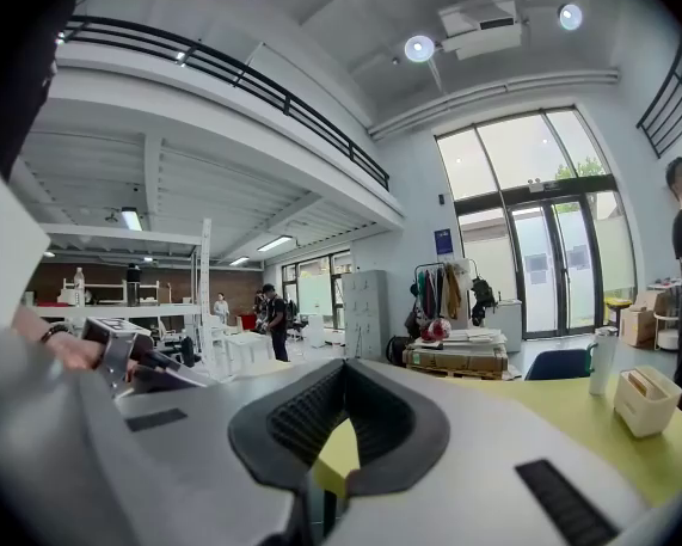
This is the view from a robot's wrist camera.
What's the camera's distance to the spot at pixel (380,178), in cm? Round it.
345 cm
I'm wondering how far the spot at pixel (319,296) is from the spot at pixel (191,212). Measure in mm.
3855 mm
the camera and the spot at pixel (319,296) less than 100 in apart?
No
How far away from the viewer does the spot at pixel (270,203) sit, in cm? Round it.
265 cm
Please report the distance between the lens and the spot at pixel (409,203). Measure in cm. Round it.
338 cm
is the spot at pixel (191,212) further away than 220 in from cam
No
